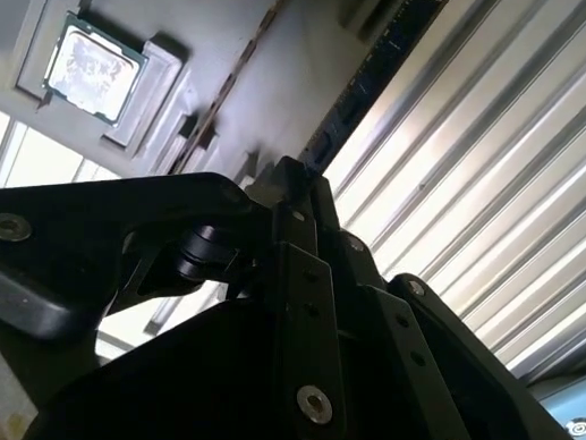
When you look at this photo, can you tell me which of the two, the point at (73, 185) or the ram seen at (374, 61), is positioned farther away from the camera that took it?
ram seen at (374, 61)
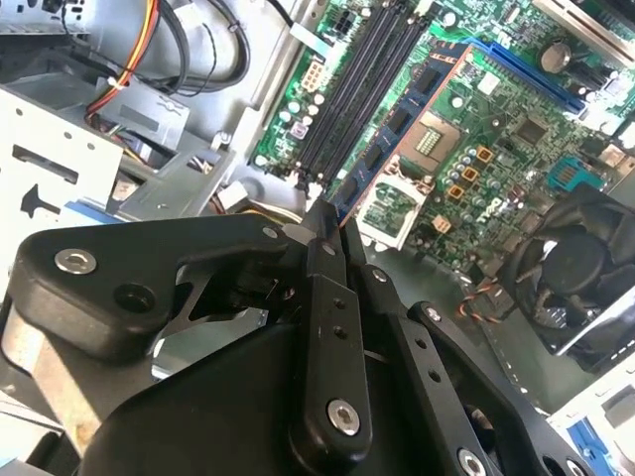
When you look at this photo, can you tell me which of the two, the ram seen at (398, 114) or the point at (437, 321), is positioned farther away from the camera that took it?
ram seen at (398, 114)
